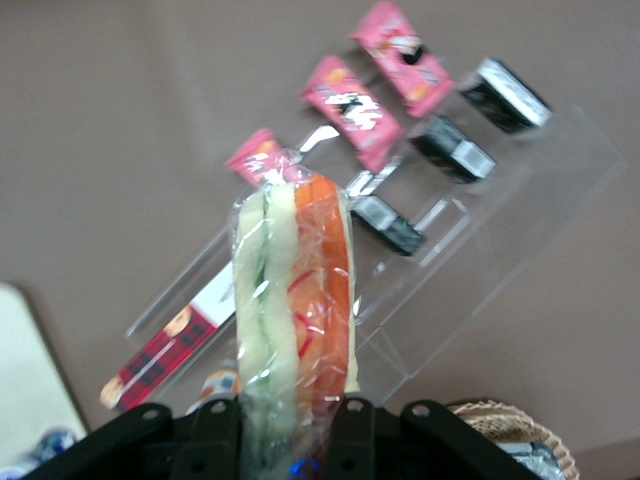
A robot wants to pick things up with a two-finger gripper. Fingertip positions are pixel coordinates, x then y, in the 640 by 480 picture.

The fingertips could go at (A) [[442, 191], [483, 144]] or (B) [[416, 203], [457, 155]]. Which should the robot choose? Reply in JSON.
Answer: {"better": "A", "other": "finger_hits_object"}

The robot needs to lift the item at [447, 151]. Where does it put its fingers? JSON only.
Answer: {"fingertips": [[423, 175], [465, 126]]}

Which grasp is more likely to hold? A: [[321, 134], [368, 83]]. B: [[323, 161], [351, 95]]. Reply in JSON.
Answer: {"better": "A", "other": "finger_hits_object"}

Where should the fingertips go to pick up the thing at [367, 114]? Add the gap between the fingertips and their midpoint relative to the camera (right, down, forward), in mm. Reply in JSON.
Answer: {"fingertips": [[318, 136], [380, 91]], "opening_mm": 89, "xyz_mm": [29, -148, 449]}

